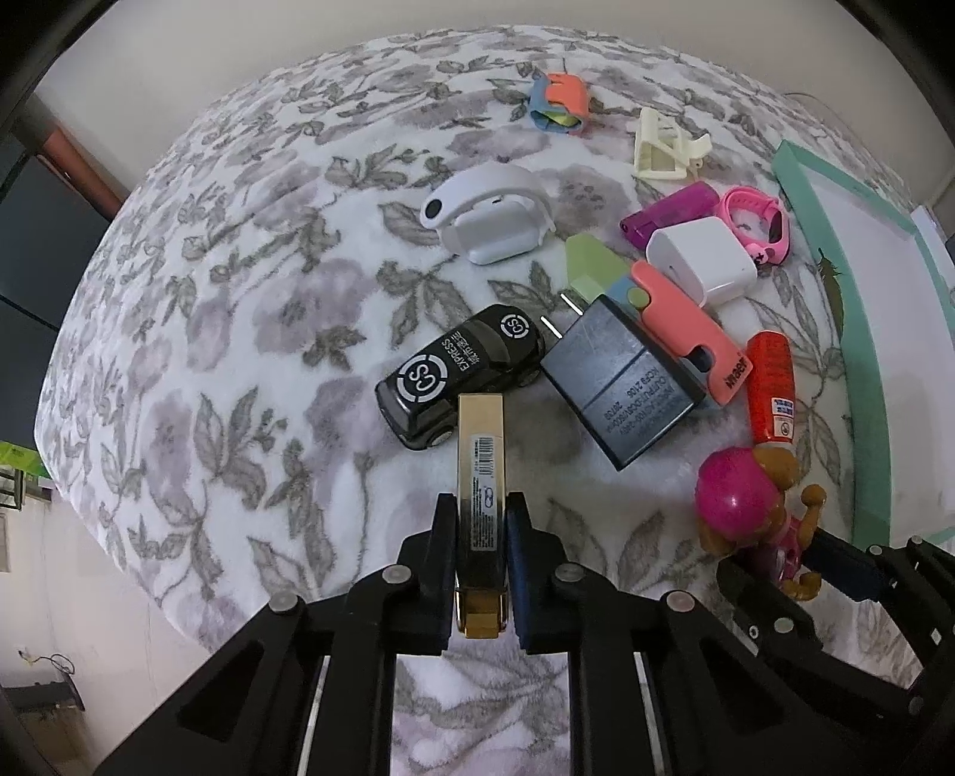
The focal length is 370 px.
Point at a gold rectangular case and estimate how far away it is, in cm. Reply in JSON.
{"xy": [479, 454], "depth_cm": 11.6}
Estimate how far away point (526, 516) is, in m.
0.103
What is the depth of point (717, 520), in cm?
10.4
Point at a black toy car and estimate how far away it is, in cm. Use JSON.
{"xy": [460, 373], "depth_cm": 13.1}
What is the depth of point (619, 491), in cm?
13.8
